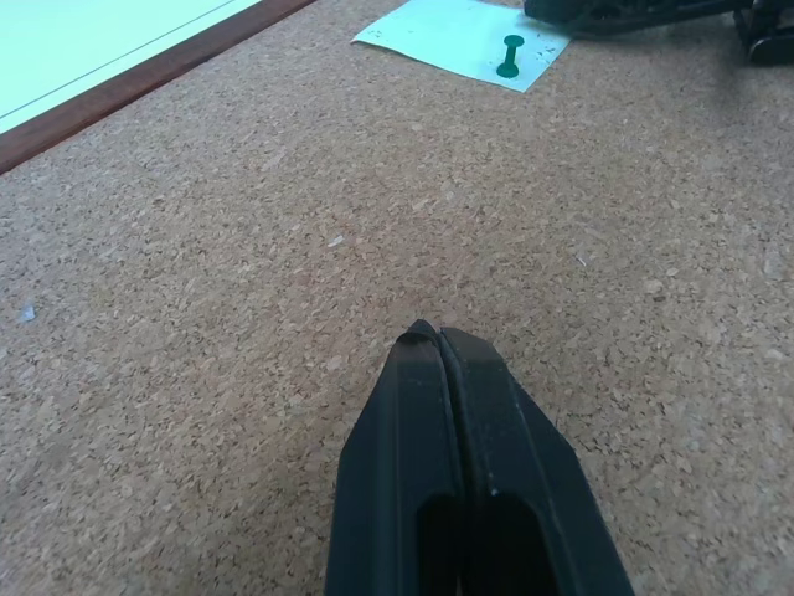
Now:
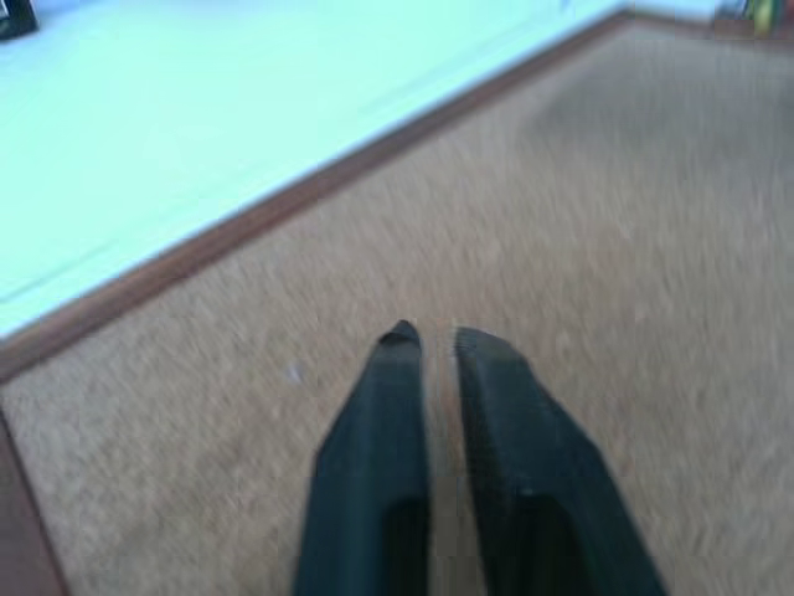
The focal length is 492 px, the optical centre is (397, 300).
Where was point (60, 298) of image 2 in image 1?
out of view
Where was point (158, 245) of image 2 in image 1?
out of view
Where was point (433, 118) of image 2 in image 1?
[238, 21]
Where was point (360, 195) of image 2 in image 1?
[146, 109]
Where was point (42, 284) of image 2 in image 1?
out of view
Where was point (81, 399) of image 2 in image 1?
out of view
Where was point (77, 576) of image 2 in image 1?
out of view
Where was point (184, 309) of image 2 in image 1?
out of view
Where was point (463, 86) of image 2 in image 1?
out of view
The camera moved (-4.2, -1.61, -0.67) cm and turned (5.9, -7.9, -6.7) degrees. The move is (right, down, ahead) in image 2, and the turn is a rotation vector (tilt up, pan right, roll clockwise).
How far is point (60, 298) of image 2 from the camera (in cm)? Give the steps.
In image 1: out of view, so can't triangulate
Depth ≈ 18.9 cm
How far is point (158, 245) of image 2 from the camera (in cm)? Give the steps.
In image 1: out of view, so can't triangulate
Depth ≈ 20.6 cm
